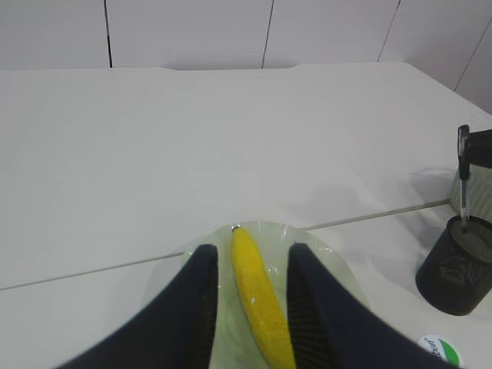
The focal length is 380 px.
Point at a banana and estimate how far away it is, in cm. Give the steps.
Pixel: (258, 299)
Edges: (243, 306), (275, 294)
Size in the image = √((275 − 243)² + (306 − 294)²) = 34 px
Real size ≈ 3.9 cm
Distance = focal length × real size ÷ size in the image = 380 × 3.9 ÷ 34 = 43.6 cm
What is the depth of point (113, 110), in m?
0.787
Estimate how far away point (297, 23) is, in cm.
102.3
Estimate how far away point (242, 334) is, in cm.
43.6
